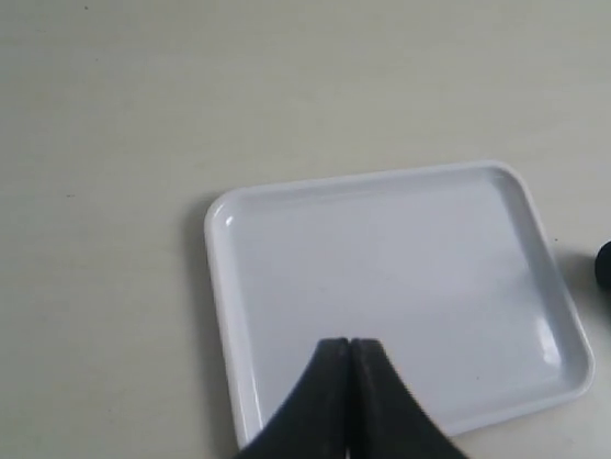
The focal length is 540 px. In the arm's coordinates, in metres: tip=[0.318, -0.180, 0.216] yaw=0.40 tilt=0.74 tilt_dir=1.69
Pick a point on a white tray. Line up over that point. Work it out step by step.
White tray: pixel (428, 261)
Where the gripper would land: (259, 412)
Offset right in the image ≈ 0.119 m
Offset up in the image ≈ 0.108 m
Image right, in the arm's axes = (cos(yaw), sin(yaw)) = (cos(0.40), sin(0.40)) = (0.921, 0.389)
Image up, in the arm's axes = (-sin(yaw), cos(yaw)) = (-0.389, 0.921)
Move = offset right · image right + offset up · image up = 0.119 · (0.921, 0.389) + 0.108 · (-0.389, 0.921) = (0.068, 0.146) m
Goal = tip + move = (0.318, -0.180) + (0.068, 0.146) = (0.386, -0.034) m
Length of the move = √(0.068² + 0.146²) = 0.161 m
Lined up before the move (within 0.02 m)? 0.161 ≥ 0.02, so no
